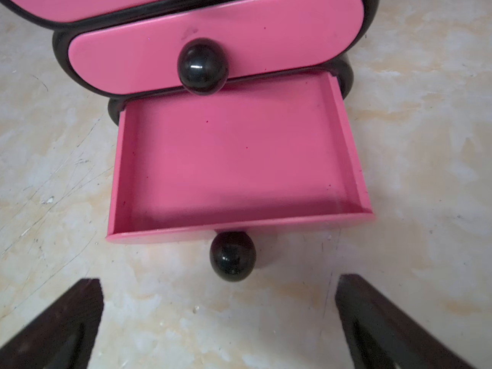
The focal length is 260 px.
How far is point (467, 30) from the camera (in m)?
0.24
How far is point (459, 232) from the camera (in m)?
0.17
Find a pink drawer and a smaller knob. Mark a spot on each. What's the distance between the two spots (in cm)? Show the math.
Pink drawer: pixel (286, 29), depth ≈ 14.6 cm
Smaller knob: pixel (202, 58), depth ≈ 14.7 cm
Gap across the image ≈ 5.0 cm
Depth gap = 14.7 - 14.6 = 0.1 cm
Distance = √(gap across the image² + depth gap²) = √(5.0² + 0.1²) = 5.0 cm
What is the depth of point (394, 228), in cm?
18.1
